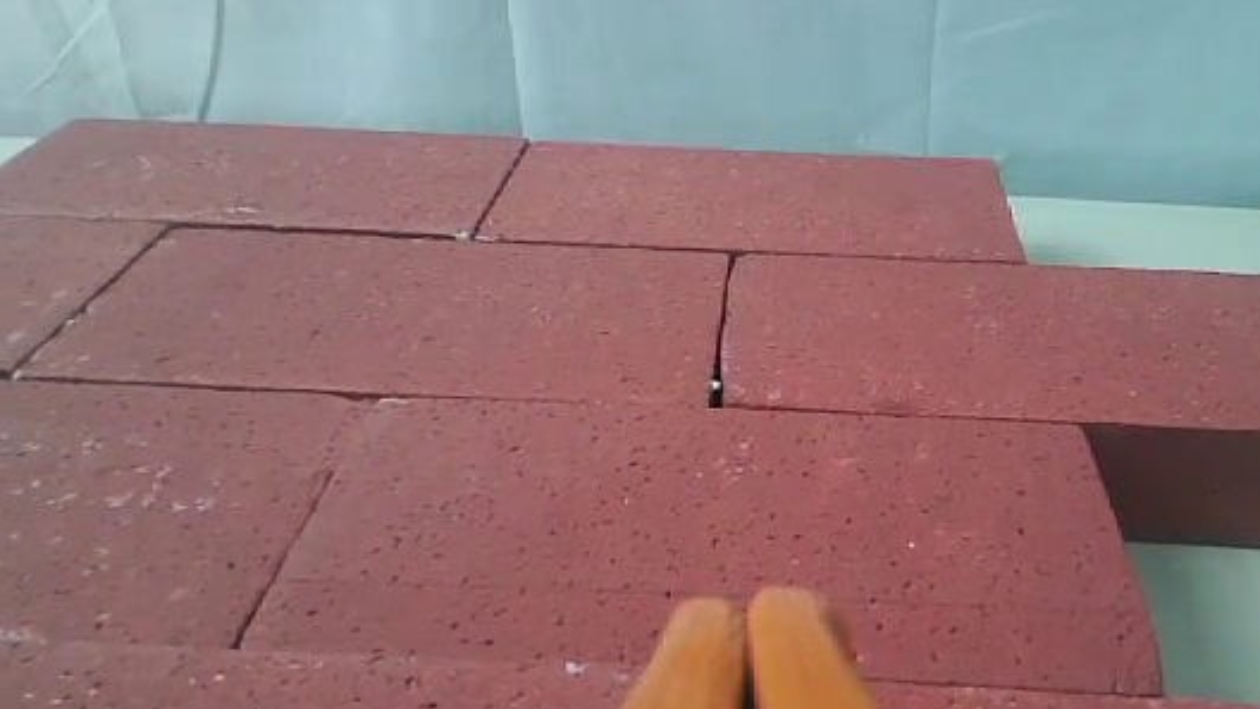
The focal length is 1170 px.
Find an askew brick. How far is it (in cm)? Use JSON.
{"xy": [254, 311], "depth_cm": 44.6}
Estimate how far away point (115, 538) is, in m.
0.336
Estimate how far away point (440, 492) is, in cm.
35.4
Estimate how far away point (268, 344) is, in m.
0.424
